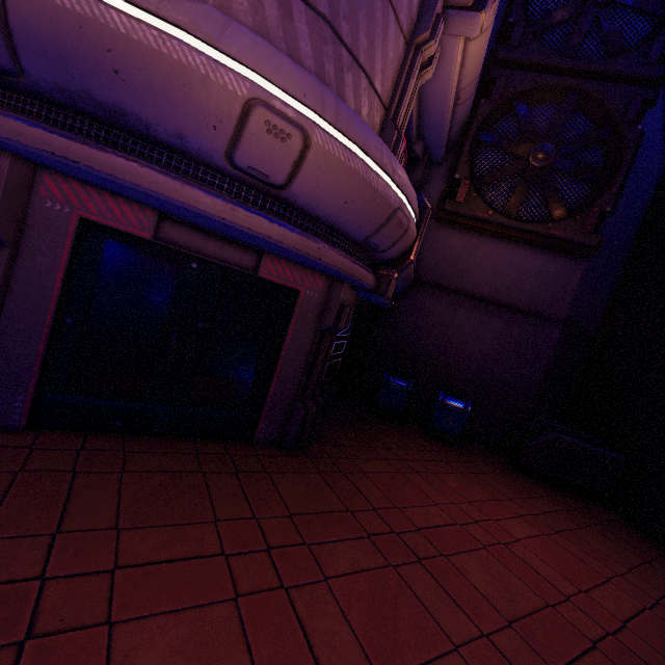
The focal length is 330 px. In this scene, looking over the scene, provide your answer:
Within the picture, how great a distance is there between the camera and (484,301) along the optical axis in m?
9.98

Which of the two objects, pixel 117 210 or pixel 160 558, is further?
pixel 117 210

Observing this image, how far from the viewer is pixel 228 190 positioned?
3.36 meters

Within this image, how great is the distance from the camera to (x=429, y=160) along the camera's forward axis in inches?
401

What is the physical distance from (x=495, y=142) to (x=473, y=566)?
992cm

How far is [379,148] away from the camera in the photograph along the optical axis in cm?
384

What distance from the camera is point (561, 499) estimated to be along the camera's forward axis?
7.45 m

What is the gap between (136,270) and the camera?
4.17 m

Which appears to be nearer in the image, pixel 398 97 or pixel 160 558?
pixel 160 558

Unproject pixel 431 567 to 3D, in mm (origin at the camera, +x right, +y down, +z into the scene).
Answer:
(1147, 2721, 3844)

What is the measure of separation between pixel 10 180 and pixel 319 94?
3143 mm

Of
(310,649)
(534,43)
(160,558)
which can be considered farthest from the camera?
(534,43)

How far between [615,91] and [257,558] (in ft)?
40.8

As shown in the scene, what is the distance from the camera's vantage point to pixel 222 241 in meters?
4.52

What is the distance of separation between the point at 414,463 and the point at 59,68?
7.31 metres

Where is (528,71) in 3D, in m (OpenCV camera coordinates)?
(5.30, -7.07, 9.00)

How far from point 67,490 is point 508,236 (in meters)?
10.8

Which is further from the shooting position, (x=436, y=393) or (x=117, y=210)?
(x=436, y=393)

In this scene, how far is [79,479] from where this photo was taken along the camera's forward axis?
11.3 ft

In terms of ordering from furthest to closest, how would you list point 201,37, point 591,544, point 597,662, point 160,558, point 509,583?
1. point 591,544
2. point 509,583
3. point 597,662
4. point 160,558
5. point 201,37

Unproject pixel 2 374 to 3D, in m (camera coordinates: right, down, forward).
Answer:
(-3.65, 0.47, 3.68)

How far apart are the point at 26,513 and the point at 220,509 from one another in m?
1.66

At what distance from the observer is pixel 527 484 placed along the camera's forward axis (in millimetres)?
7660
